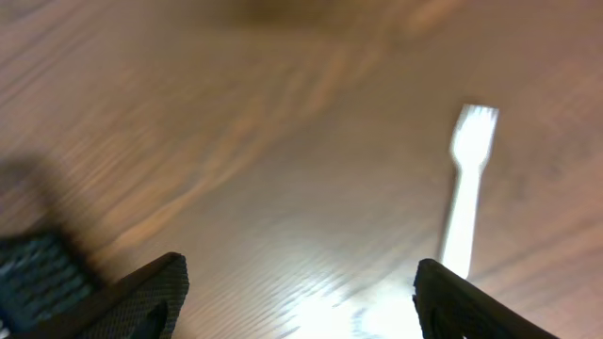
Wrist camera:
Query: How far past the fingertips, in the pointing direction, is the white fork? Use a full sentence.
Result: The along-axis distance from the fingertips to the white fork works out to 19.1 cm.
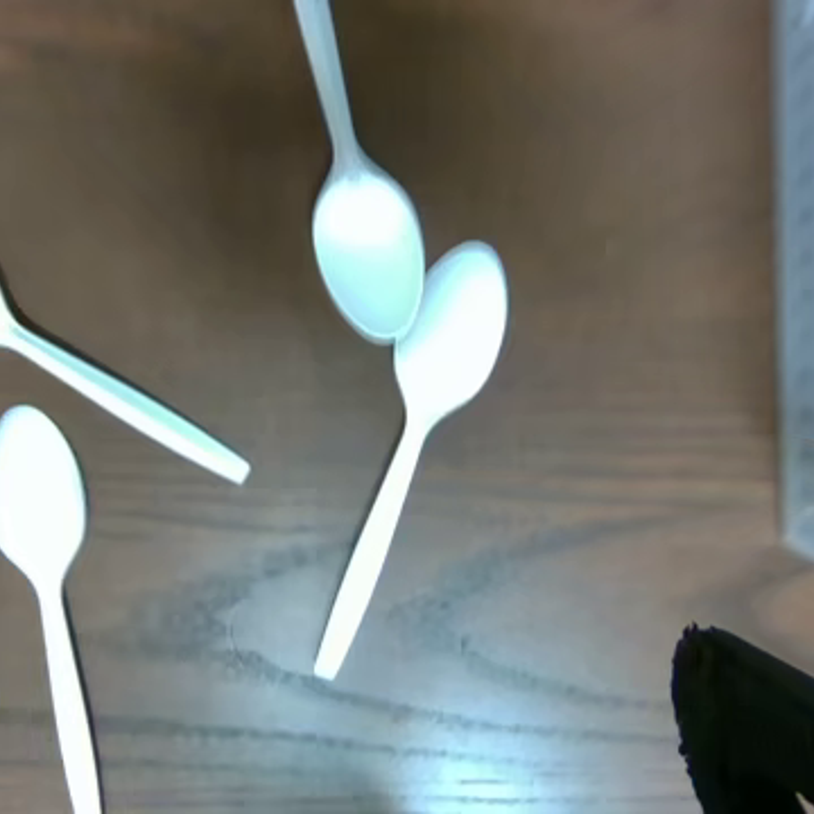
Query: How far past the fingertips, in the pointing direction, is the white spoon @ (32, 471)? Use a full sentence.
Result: The along-axis distance from the fingertips to the white spoon @ (32, 471) works out to 16.5 cm.
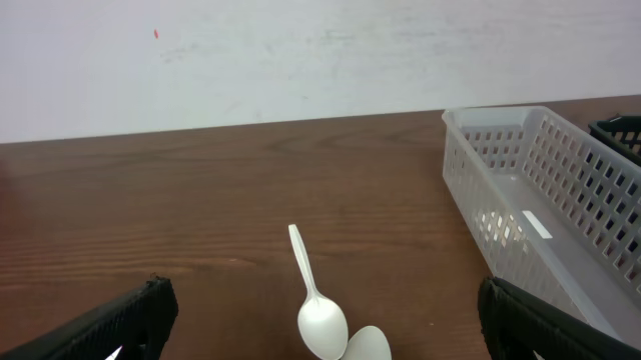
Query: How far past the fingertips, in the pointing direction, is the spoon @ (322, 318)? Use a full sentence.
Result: The along-axis distance from the fingertips to the spoon @ (322, 318) works out to 11.2 cm.
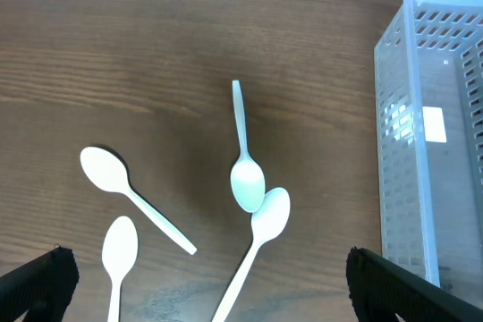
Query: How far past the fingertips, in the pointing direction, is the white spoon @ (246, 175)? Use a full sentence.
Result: The along-axis distance from the fingertips to the white spoon @ (246, 175) works out to 20.9 cm.
